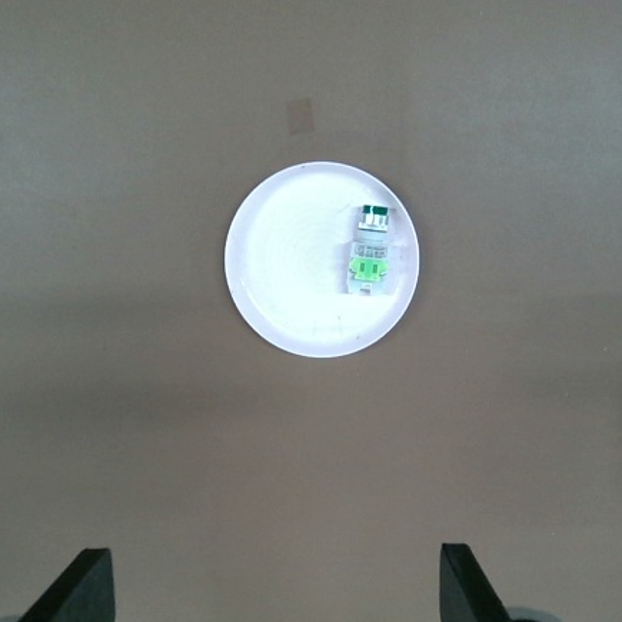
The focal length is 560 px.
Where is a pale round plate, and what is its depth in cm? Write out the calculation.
Pixel: (292, 228)
Edges: (321, 162), (321, 356)
Span in the image = 356 - 162 = 194 px
Physical span ≈ 18.6 cm
Distance = focal length × physical span / span in the image = 560 × 18.6 / 194 = 53.7 cm
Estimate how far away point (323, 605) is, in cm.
64.0
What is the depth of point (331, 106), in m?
0.51
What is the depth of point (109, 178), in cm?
52.5
